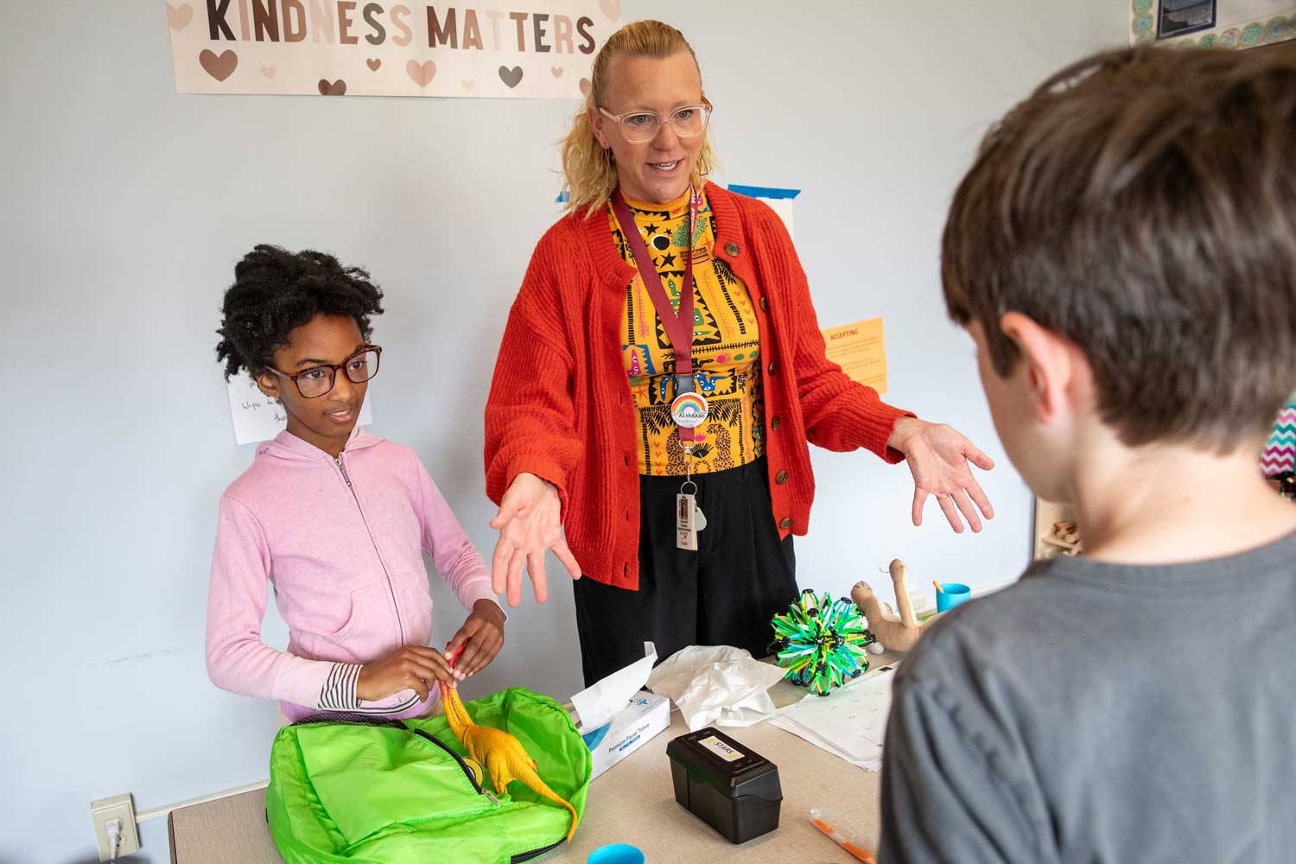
Query: Compute the depth of the crumpled white tissue seen at (717,685) in camera coordinates.
Result: around 1.81 m
Query: Compute the depth of the black plastic bin in camera coordinates.
Result: around 1.51 m
Query: Compute the depth of the maroon lanyard in camera coordinates.
Result: around 2.03 m
